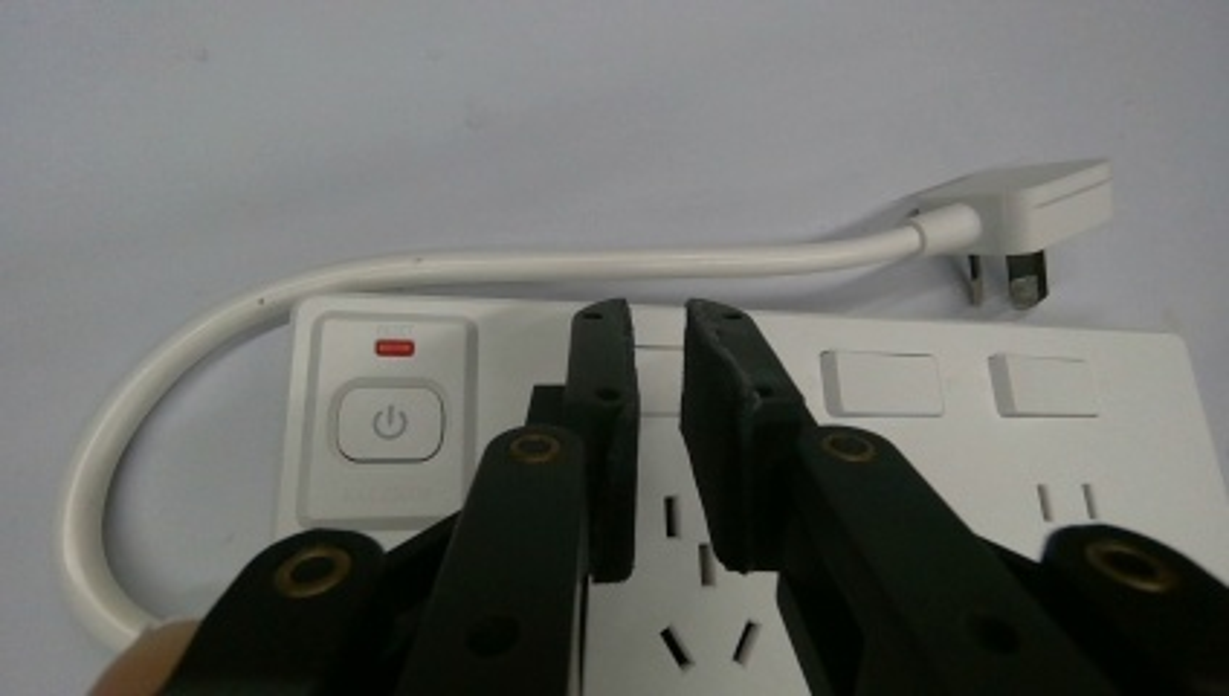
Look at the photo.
Is the power strip more or less of a hazard to an arm working on the left side of the view than to one on the right?

less

In a horizontally flipped copy of this image, which side of the power button seen at x=389, y=416 would the power strip be on, left or right?

left

